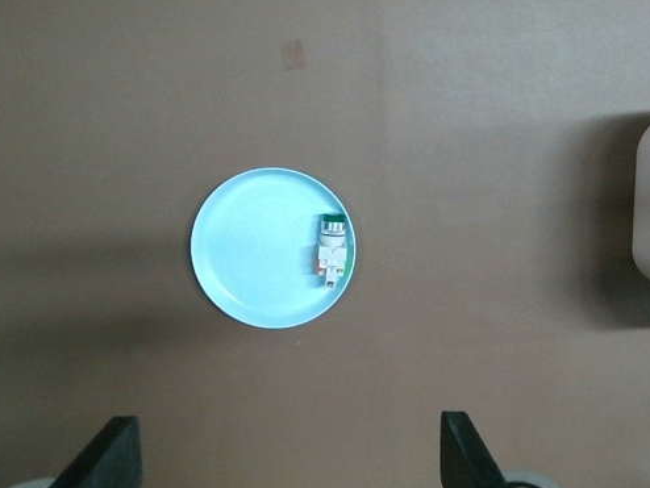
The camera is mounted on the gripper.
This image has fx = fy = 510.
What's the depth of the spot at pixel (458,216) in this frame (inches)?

23.0 in.

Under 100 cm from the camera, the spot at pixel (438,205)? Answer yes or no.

Yes.

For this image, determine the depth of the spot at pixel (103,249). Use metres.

0.584 m.

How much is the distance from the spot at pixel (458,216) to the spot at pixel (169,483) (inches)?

19.2 in.

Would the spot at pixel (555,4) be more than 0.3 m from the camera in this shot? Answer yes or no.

Yes.

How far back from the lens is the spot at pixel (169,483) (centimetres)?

64.7 cm.

